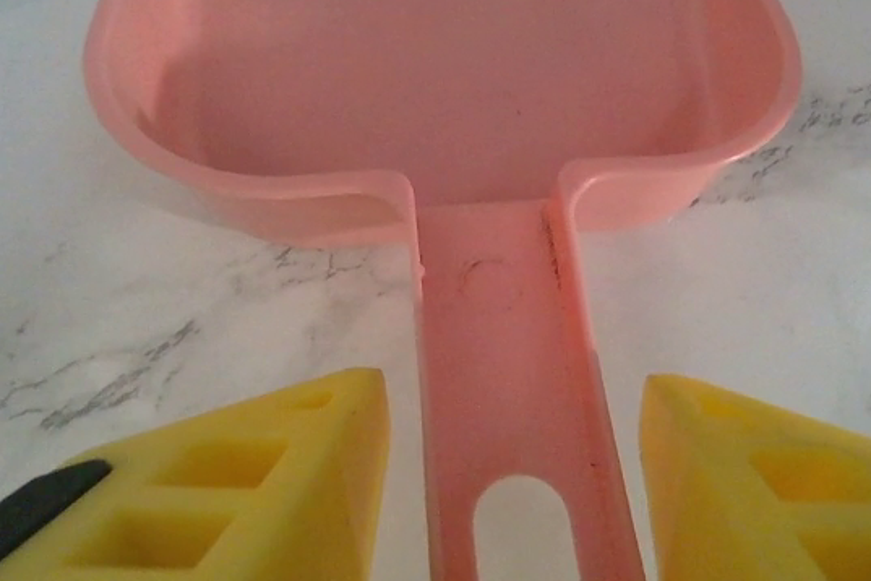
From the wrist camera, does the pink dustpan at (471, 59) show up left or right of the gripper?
left
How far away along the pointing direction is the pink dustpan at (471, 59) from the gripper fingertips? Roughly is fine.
about 82mm
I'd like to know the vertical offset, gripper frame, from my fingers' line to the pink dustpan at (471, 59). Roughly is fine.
28mm up
